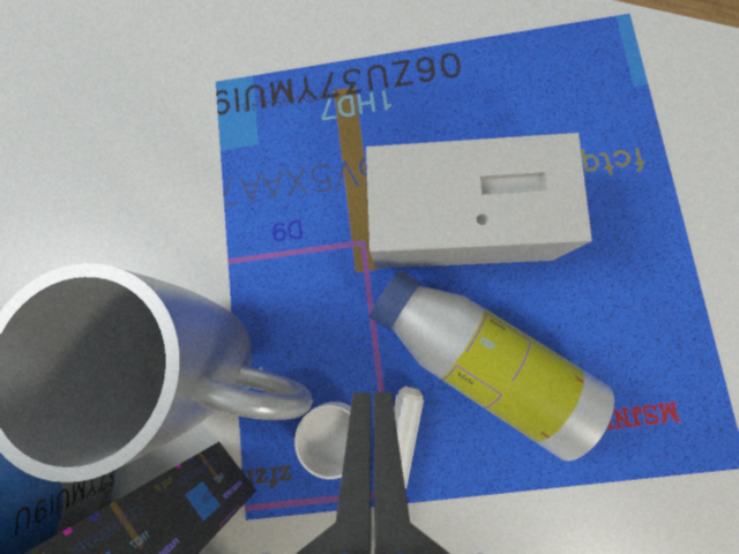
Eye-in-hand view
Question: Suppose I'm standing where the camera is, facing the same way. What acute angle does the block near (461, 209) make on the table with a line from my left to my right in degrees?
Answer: 2

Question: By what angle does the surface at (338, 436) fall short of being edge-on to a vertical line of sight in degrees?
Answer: 90

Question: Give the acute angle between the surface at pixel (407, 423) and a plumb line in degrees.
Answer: 83

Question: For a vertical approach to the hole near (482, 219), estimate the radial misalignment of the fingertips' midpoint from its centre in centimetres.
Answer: 9

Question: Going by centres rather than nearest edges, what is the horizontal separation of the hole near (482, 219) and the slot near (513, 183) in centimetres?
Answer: 2

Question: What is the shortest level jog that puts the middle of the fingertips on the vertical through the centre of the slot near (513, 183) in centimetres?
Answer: 11

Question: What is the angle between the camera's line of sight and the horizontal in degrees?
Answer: 80

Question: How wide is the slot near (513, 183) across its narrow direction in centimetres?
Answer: 1

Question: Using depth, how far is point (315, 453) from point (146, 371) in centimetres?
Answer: 11

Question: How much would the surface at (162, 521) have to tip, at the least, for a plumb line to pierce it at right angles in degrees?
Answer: 90

